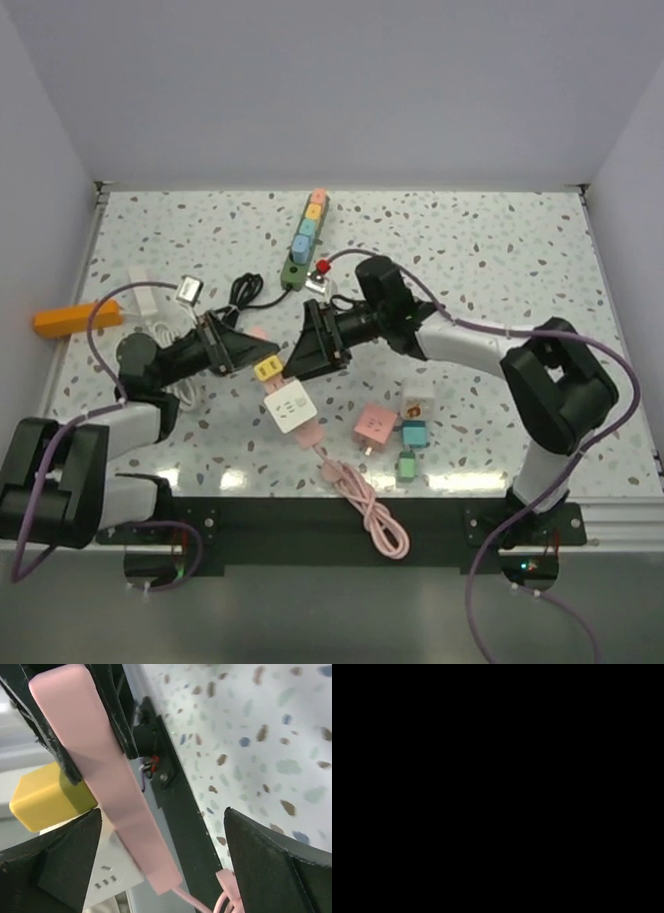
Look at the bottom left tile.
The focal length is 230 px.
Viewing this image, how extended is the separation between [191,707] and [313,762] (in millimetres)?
209

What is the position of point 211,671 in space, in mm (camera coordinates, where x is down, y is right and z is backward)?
(-158, 61, -308)

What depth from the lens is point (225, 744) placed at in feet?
0.982

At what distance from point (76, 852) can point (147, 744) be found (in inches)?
13.68

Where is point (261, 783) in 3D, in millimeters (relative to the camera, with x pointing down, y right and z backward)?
(-6, 106, -255)

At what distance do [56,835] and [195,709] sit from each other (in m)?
0.301

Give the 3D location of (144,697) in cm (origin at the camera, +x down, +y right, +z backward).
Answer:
(-20.2, -4.9, -50.5)

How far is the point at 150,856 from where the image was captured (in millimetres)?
175

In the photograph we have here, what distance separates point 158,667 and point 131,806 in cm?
38.6

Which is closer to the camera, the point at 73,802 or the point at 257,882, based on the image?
the point at 257,882

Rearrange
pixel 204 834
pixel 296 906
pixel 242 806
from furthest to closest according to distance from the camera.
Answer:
pixel 204 834 > pixel 242 806 > pixel 296 906

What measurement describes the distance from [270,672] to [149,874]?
22.6 cm

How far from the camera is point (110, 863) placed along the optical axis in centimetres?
16.3

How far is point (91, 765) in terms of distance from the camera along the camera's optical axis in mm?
124

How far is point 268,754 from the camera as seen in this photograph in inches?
9.54

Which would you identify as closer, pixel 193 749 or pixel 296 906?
pixel 296 906

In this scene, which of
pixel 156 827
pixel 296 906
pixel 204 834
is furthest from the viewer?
pixel 204 834

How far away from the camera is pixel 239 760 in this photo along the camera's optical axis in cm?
28.0

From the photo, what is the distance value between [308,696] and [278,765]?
0.222ft

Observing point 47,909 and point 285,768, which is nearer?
point 47,909

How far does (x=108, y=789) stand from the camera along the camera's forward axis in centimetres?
13.5

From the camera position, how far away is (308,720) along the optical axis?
0.202 meters

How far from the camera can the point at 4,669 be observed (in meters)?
0.116
